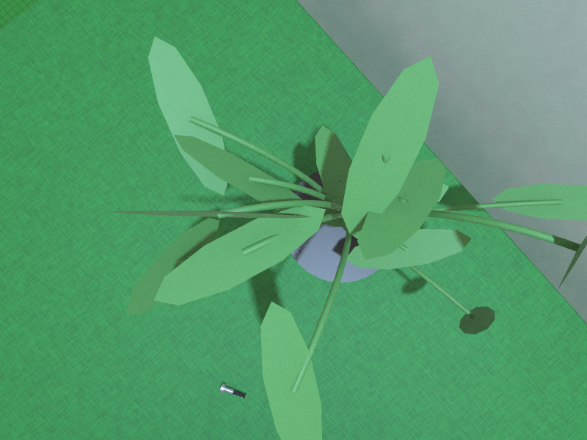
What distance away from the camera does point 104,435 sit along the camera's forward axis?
2.086ft

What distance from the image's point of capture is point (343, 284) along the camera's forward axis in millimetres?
652

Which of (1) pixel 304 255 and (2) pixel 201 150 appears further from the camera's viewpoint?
(1) pixel 304 255

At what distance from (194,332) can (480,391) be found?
0.345 meters

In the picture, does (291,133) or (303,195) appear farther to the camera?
(291,133)

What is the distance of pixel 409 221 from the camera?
285mm

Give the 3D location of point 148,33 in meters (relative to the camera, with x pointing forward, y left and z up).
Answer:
(0.680, 0.181, 0.234)

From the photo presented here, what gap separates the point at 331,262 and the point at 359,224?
0.256 meters

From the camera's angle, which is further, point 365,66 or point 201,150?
point 365,66

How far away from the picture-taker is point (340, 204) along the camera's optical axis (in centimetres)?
39.6

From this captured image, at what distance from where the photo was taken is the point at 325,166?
0.411 metres

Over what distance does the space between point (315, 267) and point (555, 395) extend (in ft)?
1.119

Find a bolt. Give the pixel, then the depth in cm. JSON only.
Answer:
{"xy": [230, 391], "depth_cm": 63.2}

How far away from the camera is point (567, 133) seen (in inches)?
22.38

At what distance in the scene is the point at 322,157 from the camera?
16.31 inches

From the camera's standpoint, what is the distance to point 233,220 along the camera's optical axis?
65.9cm

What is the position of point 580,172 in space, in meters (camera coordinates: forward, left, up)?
(0.600, -0.318, 0.052)

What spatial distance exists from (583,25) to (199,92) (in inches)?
12.86
